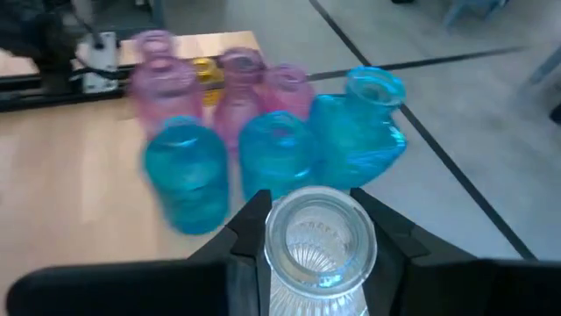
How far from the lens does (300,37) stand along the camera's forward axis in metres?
2.219

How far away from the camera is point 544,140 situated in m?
1.798

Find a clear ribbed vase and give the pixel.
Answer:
(319, 246)

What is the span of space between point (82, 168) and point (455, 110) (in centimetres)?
210.2

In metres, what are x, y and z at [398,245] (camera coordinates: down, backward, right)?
(0.021, -0.067, 0.028)

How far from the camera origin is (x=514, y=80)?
7.190 feet

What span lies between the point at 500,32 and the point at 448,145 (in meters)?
1.829

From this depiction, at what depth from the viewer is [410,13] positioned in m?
2.682

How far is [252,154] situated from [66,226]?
1.093 feet

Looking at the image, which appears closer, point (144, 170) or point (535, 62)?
point (144, 170)

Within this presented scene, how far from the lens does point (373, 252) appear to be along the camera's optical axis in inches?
3.13

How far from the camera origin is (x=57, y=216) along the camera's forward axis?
0.392m

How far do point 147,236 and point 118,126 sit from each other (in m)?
0.218

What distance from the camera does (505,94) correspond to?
206.5 cm

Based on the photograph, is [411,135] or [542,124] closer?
[411,135]

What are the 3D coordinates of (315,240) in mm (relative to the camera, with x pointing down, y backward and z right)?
(25, -85, 11)

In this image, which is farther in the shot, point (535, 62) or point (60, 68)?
point (535, 62)

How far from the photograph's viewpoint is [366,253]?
82mm
